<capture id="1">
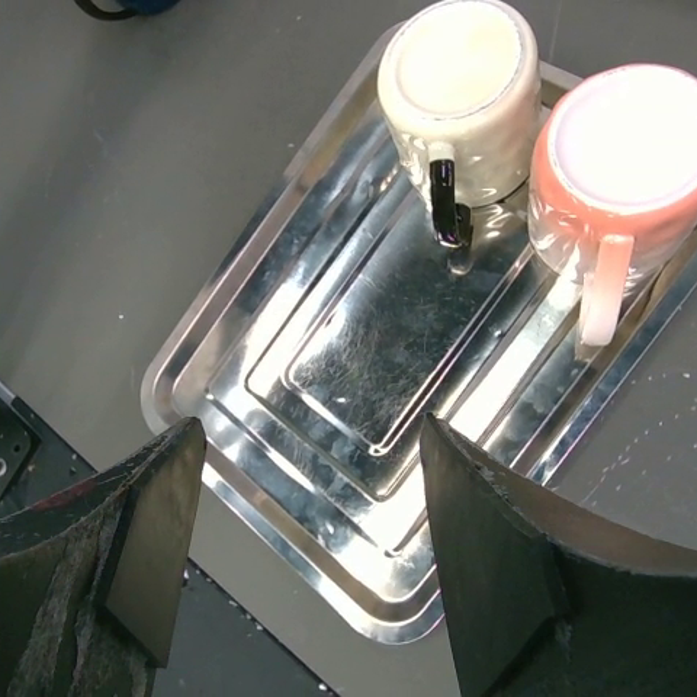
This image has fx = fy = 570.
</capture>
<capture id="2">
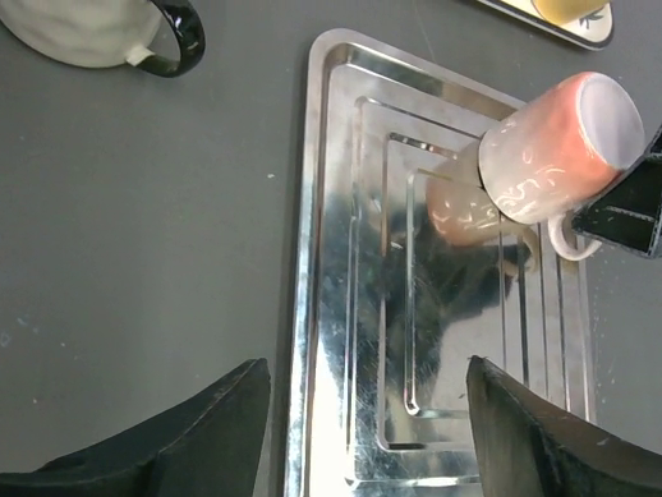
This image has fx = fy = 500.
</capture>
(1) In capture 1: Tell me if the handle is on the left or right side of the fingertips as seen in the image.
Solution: Right
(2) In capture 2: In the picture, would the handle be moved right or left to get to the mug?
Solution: Left
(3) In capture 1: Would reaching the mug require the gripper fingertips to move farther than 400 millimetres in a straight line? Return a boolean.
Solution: False
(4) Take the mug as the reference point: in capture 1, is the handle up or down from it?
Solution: Down
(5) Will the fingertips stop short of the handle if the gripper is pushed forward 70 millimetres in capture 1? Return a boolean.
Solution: True
